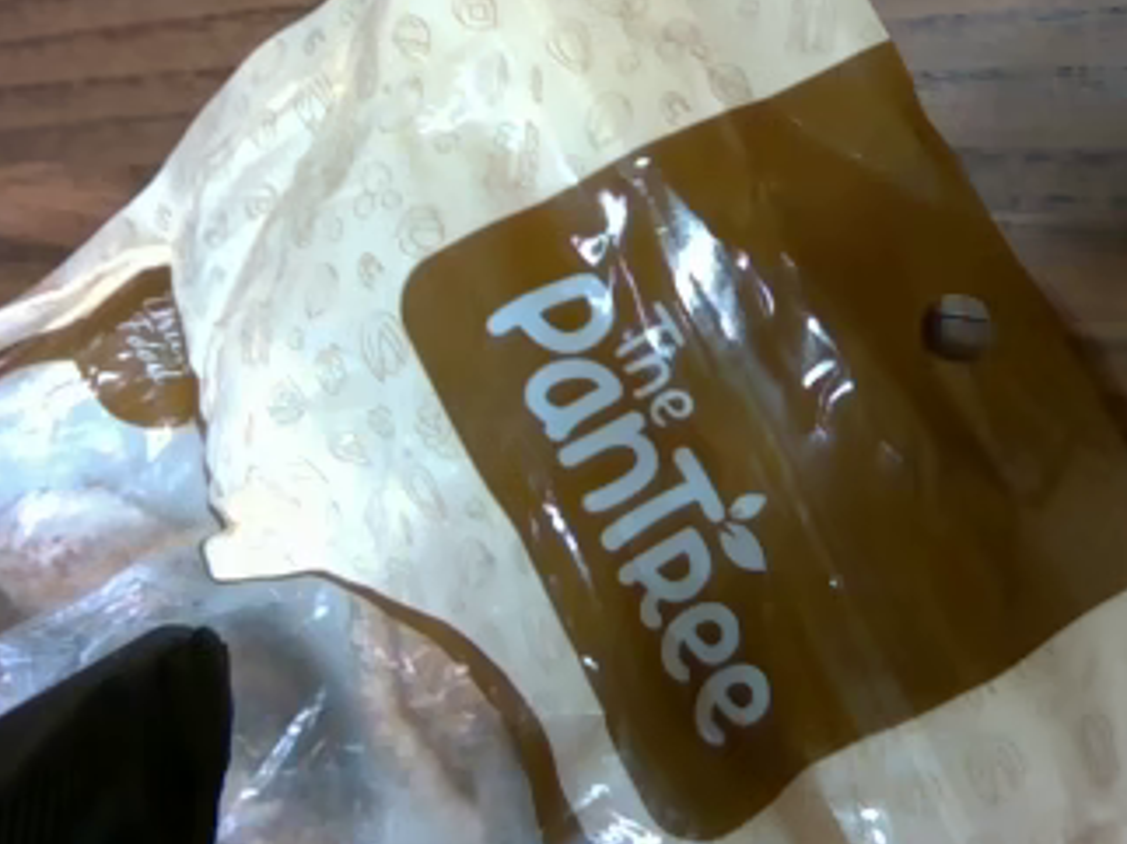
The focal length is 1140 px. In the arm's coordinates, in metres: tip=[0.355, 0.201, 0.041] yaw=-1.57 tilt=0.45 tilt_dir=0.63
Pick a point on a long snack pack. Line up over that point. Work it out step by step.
Long snack pack: pixel (694, 558)
Where the gripper would land: (808, 579)
Error right in the picture ≈ -0.013 m
Error up in the picture ≈ 0.002 m
Picture right, in the arm's axes = (cos(yaw), sin(yaw)) = (cos(-1.57), sin(-1.57)) = (0.001, -1.000)
Picture up, in the arm's axes = (-sin(yaw), cos(yaw)) = (1.000, 0.001)
Move = error right · picture right + error up · picture up = -0.013 · (0.001, -1.000) + 0.002 · (1.000, 0.001) = (0.002, 0.013) m
Target = tip + move = (0.355, 0.201) + (0.002, 0.013) = (0.357, 0.214) m
Length of the move = √(0.002² + 0.013²) = 0.013 m
Lined up before moving (within 0.02 m)? 0.013 < 0.02, so yes
